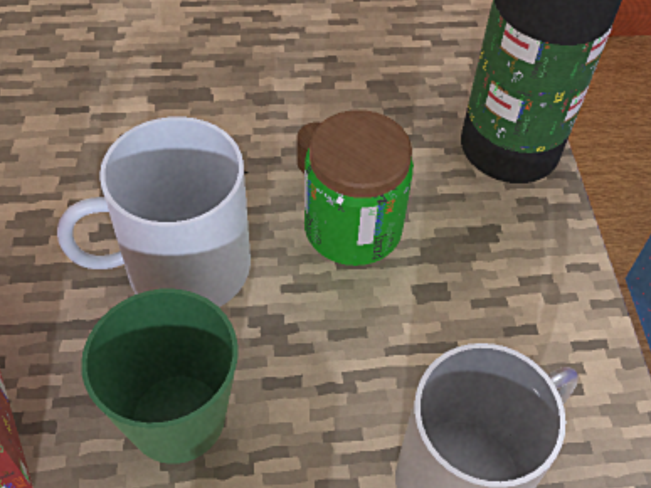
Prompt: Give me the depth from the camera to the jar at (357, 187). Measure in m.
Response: 0.573 m.

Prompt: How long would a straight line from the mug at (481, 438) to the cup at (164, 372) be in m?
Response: 0.219 m.

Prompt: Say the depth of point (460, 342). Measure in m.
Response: 0.620 m.

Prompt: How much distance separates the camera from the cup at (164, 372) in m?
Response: 0.588 m.

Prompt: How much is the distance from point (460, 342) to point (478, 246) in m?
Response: 0.087 m.

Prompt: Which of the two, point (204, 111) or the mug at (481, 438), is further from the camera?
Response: Point (204, 111).

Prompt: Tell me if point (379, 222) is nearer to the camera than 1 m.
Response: Yep.

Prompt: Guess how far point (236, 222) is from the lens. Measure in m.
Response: 0.573 m.

